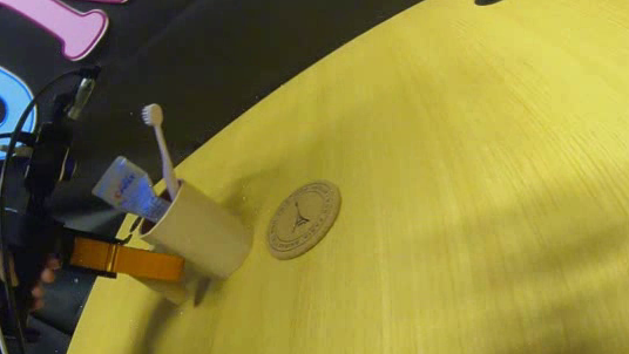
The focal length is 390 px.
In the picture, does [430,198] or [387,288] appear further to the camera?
[430,198]

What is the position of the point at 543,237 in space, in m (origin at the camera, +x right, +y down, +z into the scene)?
(0.127, 0.032, 0.178)

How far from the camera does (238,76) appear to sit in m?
0.645

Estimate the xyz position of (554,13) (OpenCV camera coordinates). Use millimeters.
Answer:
(255, -210, 306)

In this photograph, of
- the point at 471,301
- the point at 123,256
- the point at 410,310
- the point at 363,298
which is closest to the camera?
the point at 471,301

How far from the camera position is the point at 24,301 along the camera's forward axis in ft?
0.759

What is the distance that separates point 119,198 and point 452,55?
1.249 feet

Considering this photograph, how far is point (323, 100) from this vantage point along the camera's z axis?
1.674 feet

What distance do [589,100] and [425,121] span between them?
0.493ft

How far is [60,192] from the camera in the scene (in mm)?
778

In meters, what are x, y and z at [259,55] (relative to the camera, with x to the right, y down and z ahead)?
(-0.088, -0.241, 0.619)

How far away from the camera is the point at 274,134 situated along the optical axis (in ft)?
1.778

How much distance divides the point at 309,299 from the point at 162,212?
174mm

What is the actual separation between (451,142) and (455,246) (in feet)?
0.353

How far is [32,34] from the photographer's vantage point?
0.482m

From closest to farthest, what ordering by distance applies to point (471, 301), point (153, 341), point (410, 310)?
point (471, 301)
point (410, 310)
point (153, 341)

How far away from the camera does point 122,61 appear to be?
57.7 centimetres

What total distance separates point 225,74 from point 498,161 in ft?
1.720

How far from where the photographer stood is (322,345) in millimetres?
226

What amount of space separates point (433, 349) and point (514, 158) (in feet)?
0.491

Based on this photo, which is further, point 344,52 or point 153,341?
point 344,52

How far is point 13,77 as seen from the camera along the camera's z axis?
0.530 meters

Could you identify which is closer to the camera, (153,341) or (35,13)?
(153,341)
